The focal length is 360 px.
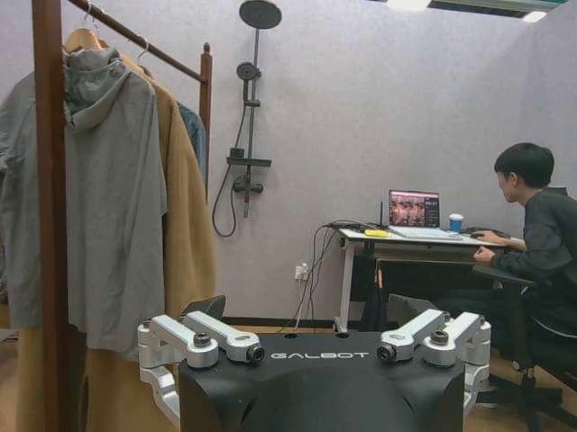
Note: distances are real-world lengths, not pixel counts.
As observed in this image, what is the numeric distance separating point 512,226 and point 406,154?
0.918 m

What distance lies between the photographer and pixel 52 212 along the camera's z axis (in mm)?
775

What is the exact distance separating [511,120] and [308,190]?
58.24 inches

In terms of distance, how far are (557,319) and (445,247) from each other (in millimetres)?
693

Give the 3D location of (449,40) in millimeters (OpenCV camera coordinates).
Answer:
(1041, -1181, 2324)

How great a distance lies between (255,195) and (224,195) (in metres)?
0.205

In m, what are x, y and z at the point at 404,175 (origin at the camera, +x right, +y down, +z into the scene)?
(0.768, -0.300, 2.410)

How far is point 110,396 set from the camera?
92.4 centimetres

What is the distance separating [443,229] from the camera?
2.299 m

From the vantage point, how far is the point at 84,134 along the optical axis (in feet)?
2.668

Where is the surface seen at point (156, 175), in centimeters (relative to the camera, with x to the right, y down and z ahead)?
(-29.9, -10.0, 78.9)

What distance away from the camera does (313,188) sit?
2369 mm

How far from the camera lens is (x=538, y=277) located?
1.318m

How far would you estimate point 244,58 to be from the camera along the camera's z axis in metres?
2.231

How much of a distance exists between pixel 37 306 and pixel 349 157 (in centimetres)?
190.9

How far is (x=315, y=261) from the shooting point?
241.7cm

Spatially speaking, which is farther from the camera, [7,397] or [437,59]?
[437,59]

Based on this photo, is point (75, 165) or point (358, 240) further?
point (358, 240)

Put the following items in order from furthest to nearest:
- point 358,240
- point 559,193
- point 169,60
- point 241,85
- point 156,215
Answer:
point 241,85 → point 358,240 → point 559,193 → point 169,60 → point 156,215

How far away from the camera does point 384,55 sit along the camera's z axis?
2.300m

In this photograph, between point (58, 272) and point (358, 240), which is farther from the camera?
point (358, 240)

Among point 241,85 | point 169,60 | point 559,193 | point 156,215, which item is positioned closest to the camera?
point 156,215

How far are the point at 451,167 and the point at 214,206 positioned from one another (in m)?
1.620
